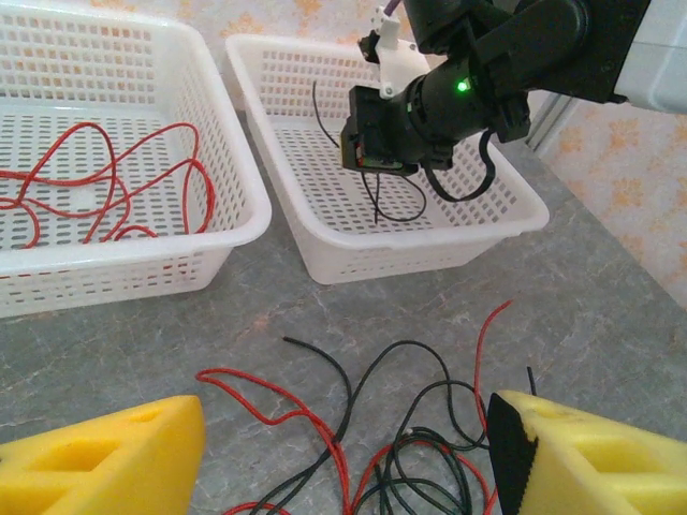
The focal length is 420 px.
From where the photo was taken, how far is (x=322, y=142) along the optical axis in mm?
571

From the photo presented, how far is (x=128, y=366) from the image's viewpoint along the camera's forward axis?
311 mm

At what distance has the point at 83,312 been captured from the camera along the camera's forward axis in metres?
0.329

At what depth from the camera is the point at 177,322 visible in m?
0.345

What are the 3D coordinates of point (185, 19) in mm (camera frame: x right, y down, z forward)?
(-176, -275, 481)

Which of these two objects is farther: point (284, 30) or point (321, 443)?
point (284, 30)

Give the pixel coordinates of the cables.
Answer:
[429, 429]

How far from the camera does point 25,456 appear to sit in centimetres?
6.6

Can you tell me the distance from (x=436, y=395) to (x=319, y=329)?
11.7 centimetres

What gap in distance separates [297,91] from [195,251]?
14.35 inches

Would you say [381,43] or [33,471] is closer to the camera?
[33,471]

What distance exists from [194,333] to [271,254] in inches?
4.44

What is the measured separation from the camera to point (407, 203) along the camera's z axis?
53.0 cm

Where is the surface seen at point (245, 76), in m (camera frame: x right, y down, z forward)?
(-0.096, -0.187, 0.433)

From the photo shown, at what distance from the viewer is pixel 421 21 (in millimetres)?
282

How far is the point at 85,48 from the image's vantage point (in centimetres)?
44.9

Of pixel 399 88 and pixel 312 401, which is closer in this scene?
pixel 312 401

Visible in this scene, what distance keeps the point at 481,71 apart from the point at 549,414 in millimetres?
240
